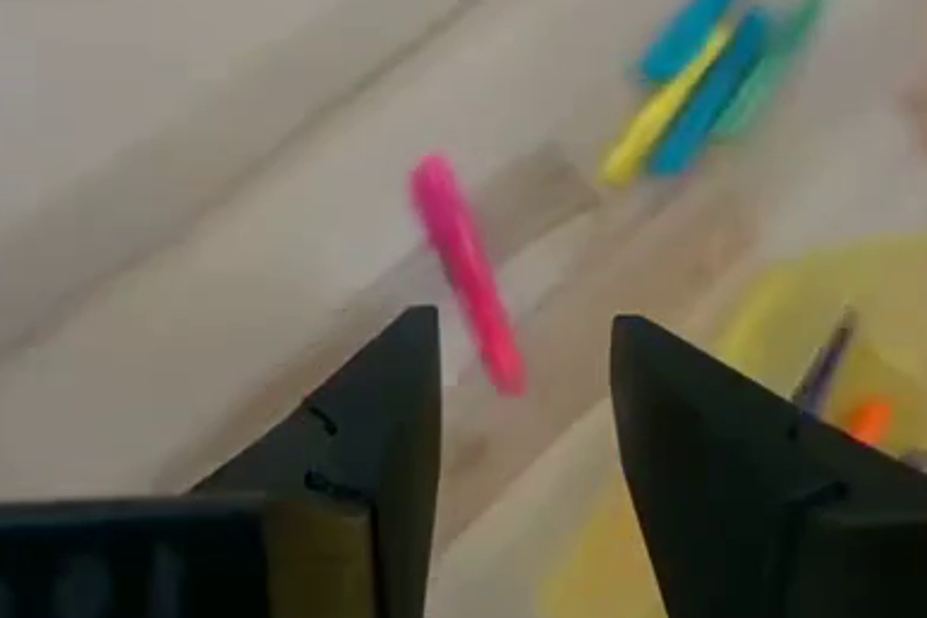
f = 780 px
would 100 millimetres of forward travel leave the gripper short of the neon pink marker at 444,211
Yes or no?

Yes

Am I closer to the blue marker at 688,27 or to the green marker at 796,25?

blue marker

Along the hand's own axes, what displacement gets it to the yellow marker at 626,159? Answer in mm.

50 to the right; 26 down; 185 forward

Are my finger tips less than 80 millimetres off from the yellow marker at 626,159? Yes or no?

No

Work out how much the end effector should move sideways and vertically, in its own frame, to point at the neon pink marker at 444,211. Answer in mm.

18 to the left; 38 down

